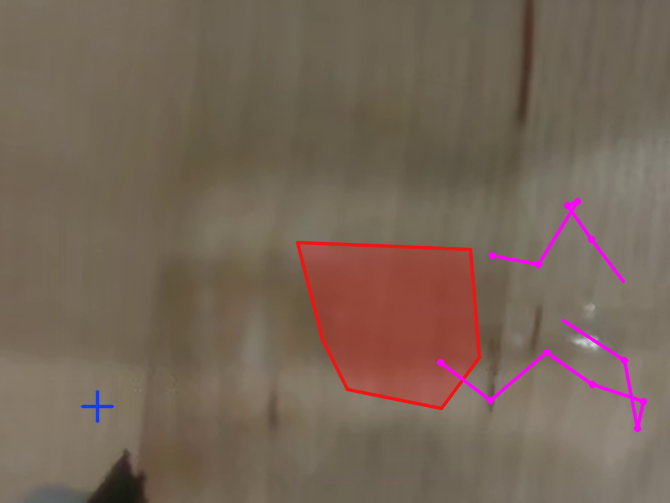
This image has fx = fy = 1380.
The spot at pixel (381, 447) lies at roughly 184 millimeters from the camera.
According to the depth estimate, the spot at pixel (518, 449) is 182 millimeters from the camera.
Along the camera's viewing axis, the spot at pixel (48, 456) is 189 millimeters out.
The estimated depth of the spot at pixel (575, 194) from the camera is 176 millimeters.
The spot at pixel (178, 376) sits 185 millimeters from the camera.
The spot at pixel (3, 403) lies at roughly 188 millimeters from the camera.
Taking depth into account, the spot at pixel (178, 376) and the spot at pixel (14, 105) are 40 millimeters apart.
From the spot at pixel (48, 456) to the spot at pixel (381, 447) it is 43 millimeters.
